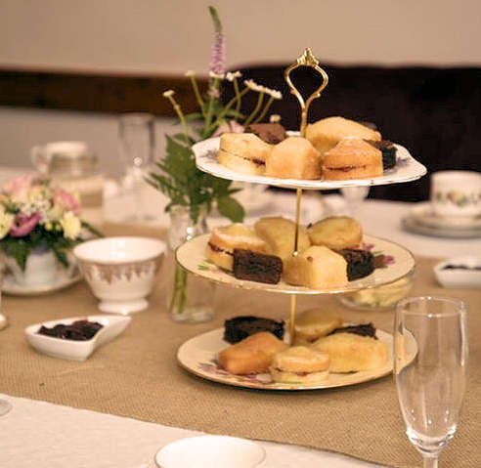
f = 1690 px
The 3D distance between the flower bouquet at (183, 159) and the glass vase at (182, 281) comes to 0.4 feet.
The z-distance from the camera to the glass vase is 5.9 feet.
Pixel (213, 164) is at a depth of 5.3 feet.
